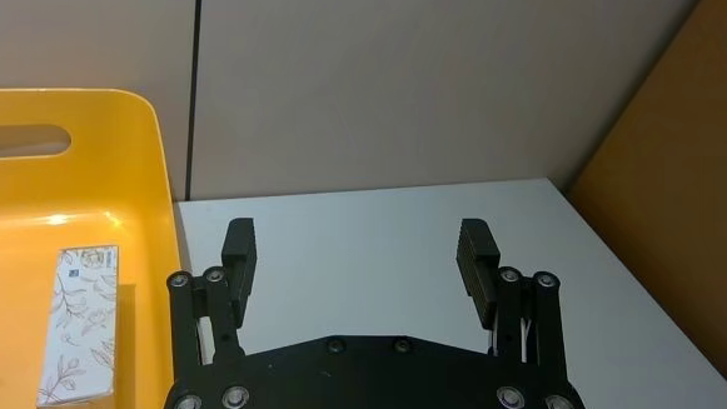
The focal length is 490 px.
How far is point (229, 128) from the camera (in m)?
0.410
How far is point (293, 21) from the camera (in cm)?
36.3
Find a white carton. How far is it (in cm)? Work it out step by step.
Position in the image: (78, 380)
Edges: (46, 340), (114, 341)
Apparent size = √((114 − 46)² + (341 − 340)²) = 68 px
Physical size ≈ 3.4 cm
Distance from the camera = focal length × physical size ÷ apparent size = 490 × 3.4 ÷ 68 = 24.5 cm
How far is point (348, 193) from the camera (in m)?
0.500
